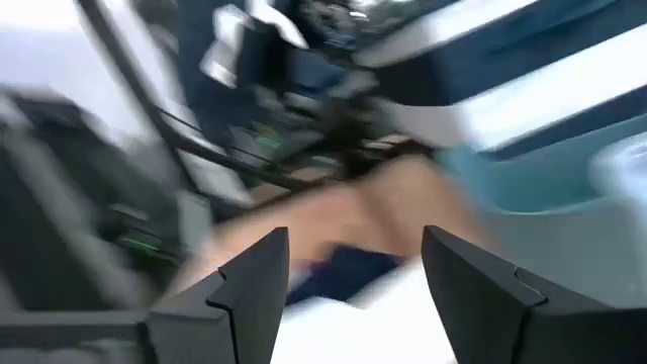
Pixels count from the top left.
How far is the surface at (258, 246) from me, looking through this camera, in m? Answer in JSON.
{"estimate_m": 0.088}

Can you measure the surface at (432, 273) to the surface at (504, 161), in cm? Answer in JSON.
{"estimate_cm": 32.9}

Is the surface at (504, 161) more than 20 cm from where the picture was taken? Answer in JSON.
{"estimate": true}

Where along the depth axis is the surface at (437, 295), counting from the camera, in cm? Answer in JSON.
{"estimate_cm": 9.3}

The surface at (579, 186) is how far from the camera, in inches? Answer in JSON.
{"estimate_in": 14.2}

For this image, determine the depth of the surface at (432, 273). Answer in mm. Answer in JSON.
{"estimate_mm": 96}

